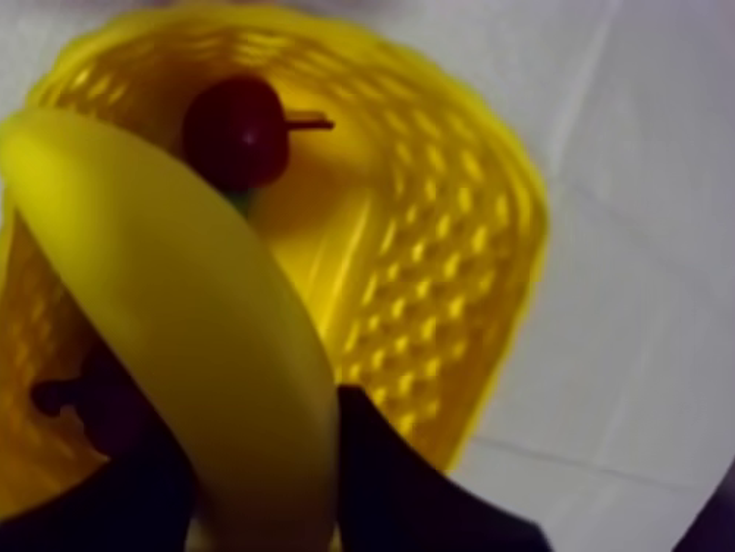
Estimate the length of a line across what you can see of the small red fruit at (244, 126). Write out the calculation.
Real size ~ 4.5 cm
Edges: (208, 87), (284, 169)
Size in pixels = sqrt((284 - 208)**2 + (169 - 87)**2) = 112 px
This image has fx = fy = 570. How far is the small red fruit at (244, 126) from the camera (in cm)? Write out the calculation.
Distance from the camera = focal length * real size / size in pixels = 570 * 4.5 / 112 = 22.9 cm
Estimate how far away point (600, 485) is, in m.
0.401
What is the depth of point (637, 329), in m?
0.351
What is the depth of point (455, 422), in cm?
21.3
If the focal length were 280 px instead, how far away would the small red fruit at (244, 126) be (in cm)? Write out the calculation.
Distance from the camera = focal length * real size / size in pixels = 280 * 4.5 / 112 = 11.2 cm
